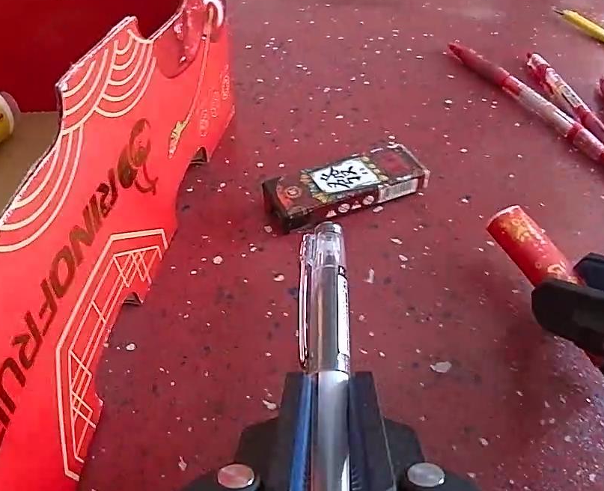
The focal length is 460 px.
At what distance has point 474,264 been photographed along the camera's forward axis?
0.170 m

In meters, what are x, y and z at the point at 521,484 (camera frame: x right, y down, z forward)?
(0.067, 0.073, 0.115)

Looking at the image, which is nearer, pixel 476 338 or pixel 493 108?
pixel 476 338

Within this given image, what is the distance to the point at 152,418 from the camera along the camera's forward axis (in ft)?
0.435

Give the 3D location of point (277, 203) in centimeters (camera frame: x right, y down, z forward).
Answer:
(-1.0, -1.6, 17.7)

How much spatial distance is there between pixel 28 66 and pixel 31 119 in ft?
0.113

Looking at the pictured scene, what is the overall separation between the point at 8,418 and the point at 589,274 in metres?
0.182

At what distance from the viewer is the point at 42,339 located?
97mm

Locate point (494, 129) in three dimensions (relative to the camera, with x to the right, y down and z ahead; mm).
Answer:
(104, -64, 230)

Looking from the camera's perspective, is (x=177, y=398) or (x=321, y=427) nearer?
(x=321, y=427)

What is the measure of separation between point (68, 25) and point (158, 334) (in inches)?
6.69

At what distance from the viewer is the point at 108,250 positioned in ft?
0.420

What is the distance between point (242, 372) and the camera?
143 millimetres

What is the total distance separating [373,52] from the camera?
0.933 feet

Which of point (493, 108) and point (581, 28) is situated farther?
point (581, 28)

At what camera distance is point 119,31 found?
0.109 metres

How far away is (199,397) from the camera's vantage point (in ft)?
0.451

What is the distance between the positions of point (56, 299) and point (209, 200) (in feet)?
0.327

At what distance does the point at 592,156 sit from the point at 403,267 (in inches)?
5.69

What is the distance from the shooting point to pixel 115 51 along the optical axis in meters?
0.110

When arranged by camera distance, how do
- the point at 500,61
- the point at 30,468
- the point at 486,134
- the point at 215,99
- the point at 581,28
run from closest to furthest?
1. the point at 30,468
2. the point at 215,99
3. the point at 486,134
4. the point at 500,61
5. the point at 581,28

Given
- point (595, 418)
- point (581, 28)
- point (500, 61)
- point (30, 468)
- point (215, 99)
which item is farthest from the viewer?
point (581, 28)
